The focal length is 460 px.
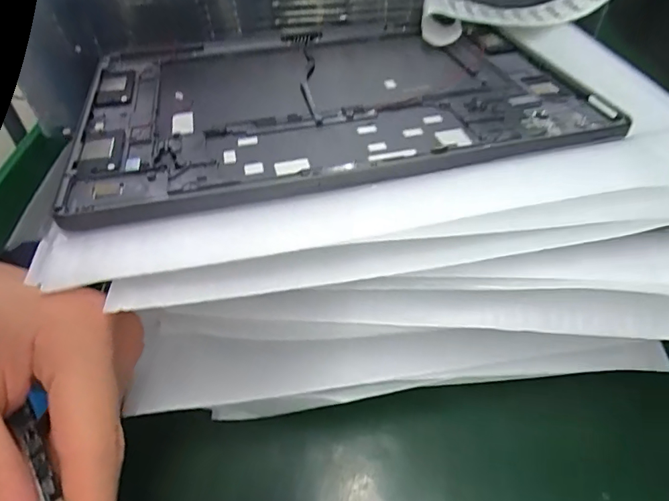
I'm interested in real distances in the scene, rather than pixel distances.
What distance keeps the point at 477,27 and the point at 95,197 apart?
0.26 m

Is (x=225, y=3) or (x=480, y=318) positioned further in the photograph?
(x=225, y=3)

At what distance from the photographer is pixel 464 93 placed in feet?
0.80

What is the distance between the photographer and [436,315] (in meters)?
0.20

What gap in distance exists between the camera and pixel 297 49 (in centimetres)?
29.6

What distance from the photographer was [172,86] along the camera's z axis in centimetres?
27.5

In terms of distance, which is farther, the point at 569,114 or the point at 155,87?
the point at 155,87

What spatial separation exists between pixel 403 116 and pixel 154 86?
0.490 feet

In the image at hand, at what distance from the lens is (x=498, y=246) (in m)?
0.18

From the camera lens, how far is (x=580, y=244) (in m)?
0.19

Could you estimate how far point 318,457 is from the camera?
0.25 meters

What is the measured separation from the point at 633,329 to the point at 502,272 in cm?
6.7

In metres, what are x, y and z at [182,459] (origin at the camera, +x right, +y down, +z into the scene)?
(-0.079, 0.109, 0.239)

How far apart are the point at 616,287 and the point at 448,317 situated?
0.224 feet

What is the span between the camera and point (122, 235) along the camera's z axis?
178 mm

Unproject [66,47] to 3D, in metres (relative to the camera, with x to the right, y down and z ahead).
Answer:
(-0.183, -0.139, 0.315)

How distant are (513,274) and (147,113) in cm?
19.8

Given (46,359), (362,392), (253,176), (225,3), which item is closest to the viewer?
(46,359)

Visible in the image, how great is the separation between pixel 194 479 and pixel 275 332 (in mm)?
98

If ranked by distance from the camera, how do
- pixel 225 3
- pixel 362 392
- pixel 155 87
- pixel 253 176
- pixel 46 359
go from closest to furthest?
pixel 46 359
pixel 253 176
pixel 362 392
pixel 155 87
pixel 225 3

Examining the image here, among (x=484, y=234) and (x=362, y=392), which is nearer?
(x=484, y=234)

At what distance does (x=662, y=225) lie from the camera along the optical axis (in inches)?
7.38

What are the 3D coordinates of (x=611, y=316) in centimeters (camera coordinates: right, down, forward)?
(11.8, 2.8, 19.6)
